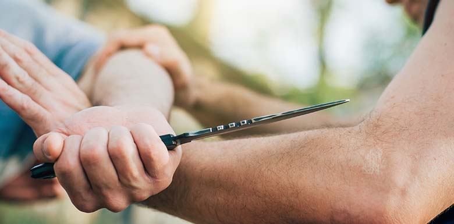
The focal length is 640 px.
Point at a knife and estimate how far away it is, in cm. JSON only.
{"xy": [212, 132], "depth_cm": 46.2}
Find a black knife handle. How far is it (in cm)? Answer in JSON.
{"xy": [49, 166], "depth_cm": 45.6}
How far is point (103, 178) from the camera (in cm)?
44.7
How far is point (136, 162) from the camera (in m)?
0.45
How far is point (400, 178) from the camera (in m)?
0.47
